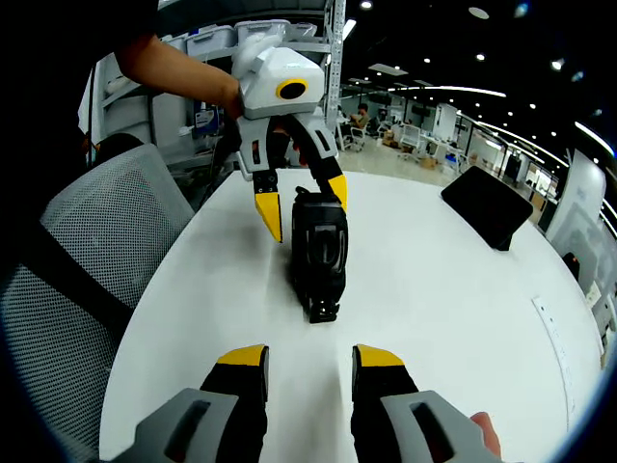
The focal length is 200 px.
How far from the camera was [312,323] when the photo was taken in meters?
0.167

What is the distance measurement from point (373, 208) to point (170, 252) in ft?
1.082

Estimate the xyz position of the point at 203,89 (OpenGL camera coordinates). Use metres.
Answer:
(-0.131, 0.191, -0.168)

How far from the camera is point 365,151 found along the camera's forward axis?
3.431 meters

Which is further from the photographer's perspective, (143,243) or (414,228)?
(414,228)

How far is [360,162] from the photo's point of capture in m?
2.868

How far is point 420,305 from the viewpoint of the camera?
18.8 centimetres

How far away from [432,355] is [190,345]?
0.214 metres

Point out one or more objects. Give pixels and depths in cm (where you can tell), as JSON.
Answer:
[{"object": "mesh chair", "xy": [87, 251]}, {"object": "tape measure", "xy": [319, 245], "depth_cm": 15.4}]

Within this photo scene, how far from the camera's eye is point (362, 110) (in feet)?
10.613

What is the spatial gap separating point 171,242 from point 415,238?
37.5 cm

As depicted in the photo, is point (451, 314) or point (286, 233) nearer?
point (451, 314)

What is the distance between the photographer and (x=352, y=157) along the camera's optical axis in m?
3.063

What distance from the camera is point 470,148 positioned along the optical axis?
3.441 meters

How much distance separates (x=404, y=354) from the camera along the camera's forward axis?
0.479ft

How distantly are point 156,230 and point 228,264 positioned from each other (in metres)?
0.141

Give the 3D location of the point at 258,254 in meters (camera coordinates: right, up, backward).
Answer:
(-0.062, -0.010, -0.236)

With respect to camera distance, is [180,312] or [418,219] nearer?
[180,312]
